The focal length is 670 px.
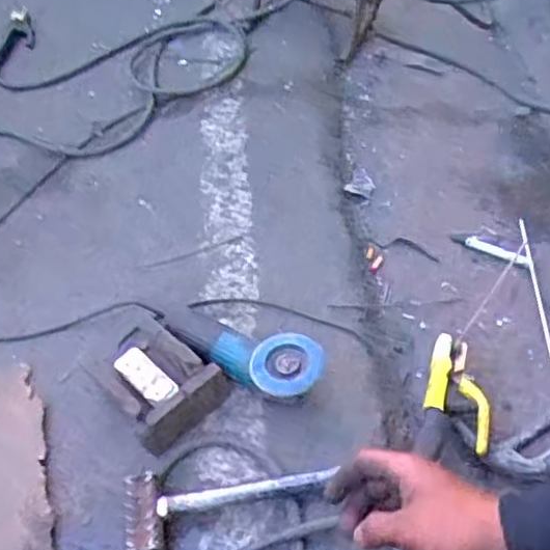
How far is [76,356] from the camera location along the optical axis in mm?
976

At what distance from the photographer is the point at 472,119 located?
1274 millimetres

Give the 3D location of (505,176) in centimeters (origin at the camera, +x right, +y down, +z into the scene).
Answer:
(40.7, -17.3, 119.6)

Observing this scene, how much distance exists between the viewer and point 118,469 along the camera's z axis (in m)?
0.88

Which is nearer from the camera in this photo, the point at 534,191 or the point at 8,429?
the point at 8,429

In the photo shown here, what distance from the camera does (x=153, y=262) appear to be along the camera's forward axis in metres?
1.10

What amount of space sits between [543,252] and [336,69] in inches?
21.83

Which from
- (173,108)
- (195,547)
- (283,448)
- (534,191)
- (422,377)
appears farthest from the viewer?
(173,108)

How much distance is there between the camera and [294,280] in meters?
1.04

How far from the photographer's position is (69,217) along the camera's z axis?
1193 millimetres

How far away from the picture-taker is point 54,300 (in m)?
1.08

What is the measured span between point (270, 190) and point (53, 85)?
23.14 inches

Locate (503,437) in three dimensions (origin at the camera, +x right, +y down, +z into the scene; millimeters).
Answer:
(299, 212, 887)

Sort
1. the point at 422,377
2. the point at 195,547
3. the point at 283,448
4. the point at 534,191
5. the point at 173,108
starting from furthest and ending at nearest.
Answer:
the point at 173,108
the point at 534,191
the point at 422,377
the point at 283,448
the point at 195,547

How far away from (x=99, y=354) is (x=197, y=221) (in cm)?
29.8

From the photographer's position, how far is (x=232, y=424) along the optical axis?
89.2cm

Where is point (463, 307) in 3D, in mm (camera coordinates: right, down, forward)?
(289, 50, 1040)

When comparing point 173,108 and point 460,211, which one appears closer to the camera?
point 460,211

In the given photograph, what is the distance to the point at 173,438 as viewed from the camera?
34.11 inches

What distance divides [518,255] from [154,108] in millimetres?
716

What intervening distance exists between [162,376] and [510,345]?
1.634ft

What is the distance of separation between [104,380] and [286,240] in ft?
1.21

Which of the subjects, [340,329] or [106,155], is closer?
[340,329]
